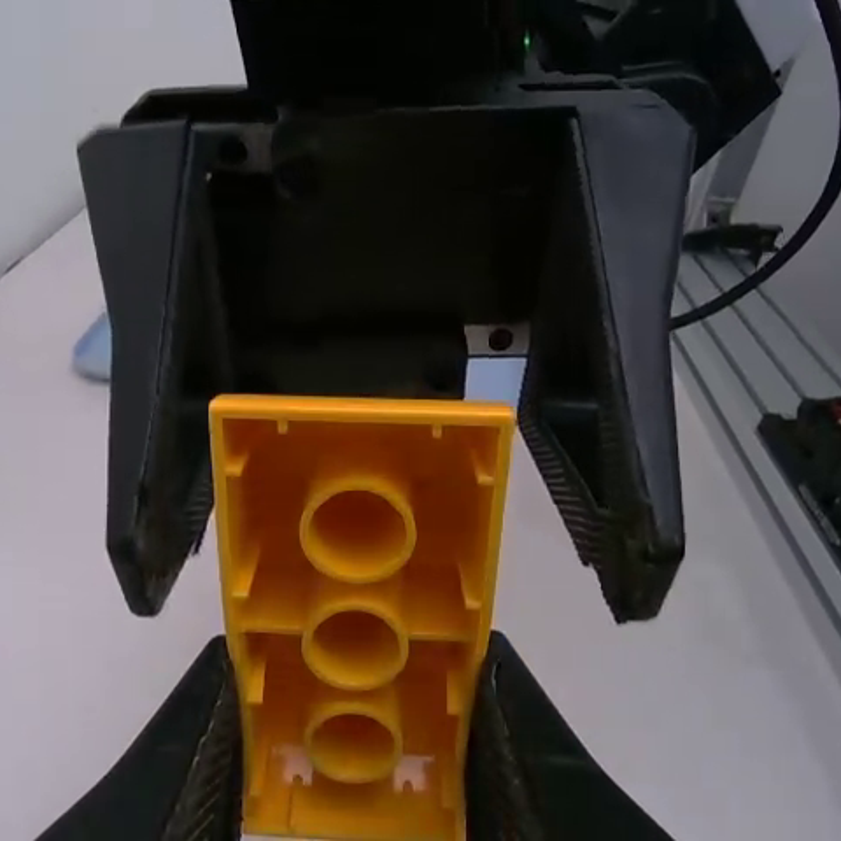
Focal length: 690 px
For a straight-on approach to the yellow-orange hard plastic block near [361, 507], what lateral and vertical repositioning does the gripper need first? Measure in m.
Right by 0.003 meters / up by 0.027 meters.

